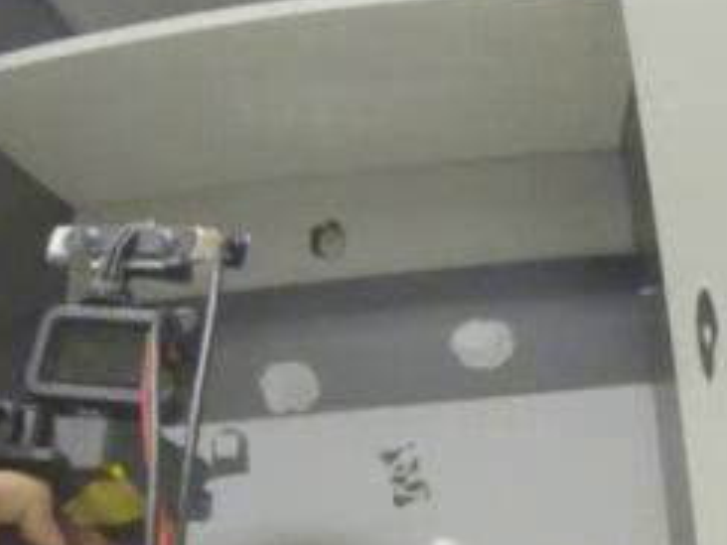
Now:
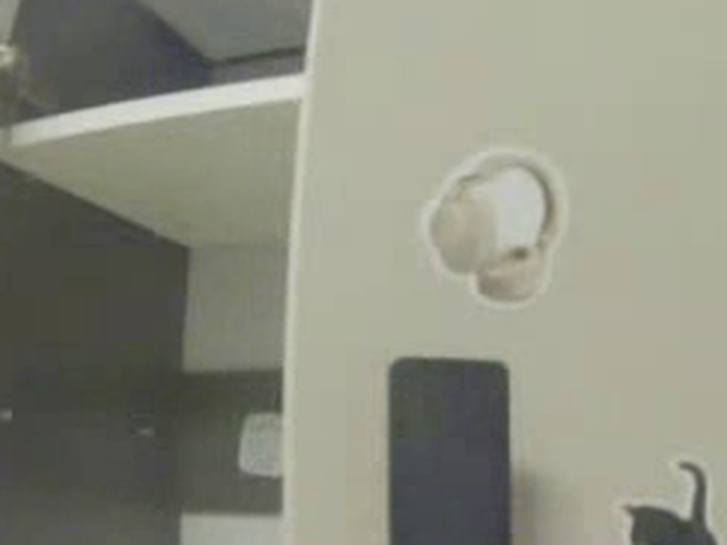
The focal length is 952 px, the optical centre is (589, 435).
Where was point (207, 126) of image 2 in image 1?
[123, 60]
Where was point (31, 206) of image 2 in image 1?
out of view
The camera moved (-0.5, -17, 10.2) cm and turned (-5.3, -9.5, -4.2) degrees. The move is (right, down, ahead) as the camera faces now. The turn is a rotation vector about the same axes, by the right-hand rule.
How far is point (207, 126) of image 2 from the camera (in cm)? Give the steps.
Match in image 1: (123, 60)
Lens distortion: too large to triangulate
Depth ≈ 45.6 cm
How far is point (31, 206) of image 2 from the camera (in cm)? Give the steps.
Match in image 1: out of view, so can't triangulate
Depth ≈ 49.3 cm
